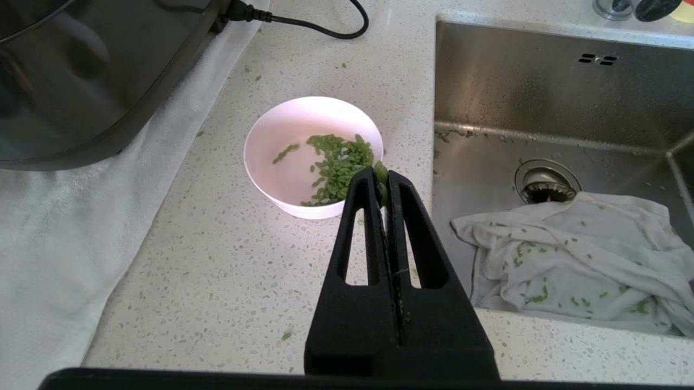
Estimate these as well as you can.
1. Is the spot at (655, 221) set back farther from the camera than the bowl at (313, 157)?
Yes
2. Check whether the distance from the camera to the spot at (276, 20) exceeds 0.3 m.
Yes
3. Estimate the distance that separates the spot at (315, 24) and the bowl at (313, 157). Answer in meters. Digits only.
0.205
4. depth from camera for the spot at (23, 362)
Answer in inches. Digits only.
9.9
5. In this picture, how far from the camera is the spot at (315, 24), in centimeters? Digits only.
43.5
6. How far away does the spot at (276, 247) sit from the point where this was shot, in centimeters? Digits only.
29.6
